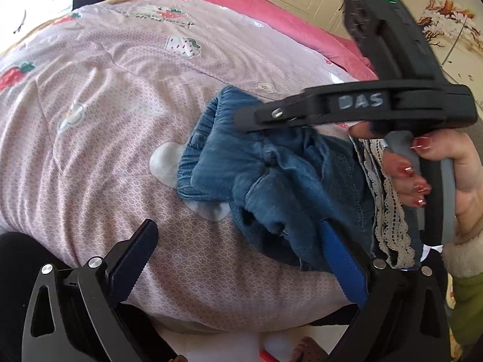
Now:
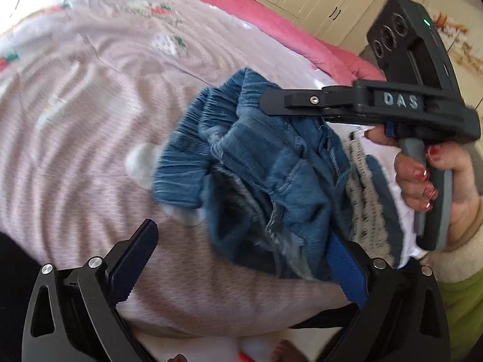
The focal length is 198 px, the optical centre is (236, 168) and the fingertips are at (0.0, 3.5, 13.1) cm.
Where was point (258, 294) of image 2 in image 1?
[282, 288]
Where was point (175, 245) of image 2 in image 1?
[200, 240]
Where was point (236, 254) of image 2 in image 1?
[262, 246]
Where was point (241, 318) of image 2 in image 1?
[265, 313]
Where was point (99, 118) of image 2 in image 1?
[121, 120]
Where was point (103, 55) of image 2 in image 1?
[119, 60]
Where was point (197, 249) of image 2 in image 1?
[221, 243]
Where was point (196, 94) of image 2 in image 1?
[214, 94]
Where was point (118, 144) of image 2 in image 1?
[141, 144]
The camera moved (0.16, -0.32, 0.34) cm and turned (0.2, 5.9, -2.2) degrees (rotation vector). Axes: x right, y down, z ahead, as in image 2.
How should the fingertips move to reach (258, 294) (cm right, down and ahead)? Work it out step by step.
In image 1: (282, 288)
Lens distortion: too large to triangulate
Depth ~ 13.1 cm
Right of the camera ~ 1.8 cm
Down from the camera ~ 9.9 cm
From the fingertips = (right, down, depth) - fingertips = (1.8, 9.9, 13.1) - (0.0, 3.5, 13.1) = (1.8, 6.4, 0.0) cm
Would closing now pinch that exact spot? no
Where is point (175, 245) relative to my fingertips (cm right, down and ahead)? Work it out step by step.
In image 1: (200, 240)
Lens distortion: small
Without the rotation = (200, 240) rotated by (-0.2, -5.9, 2.2) degrees = (176, 241)
Shift in y = 241 - 245 = -4 px, too small to triangulate
Depth ~ 11.6 cm
Right of the camera ~ -3.9 cm
Down from the camera ~ 5.0 cm
From the fingertips = (right, down, depth) - fingertips = (-3.9, 5.0, 11.6) - (0.0, 3.5, 13.1) = (-3.9, 1.5, -1.5) cm
Would closing now pinch that exact spot? maybe
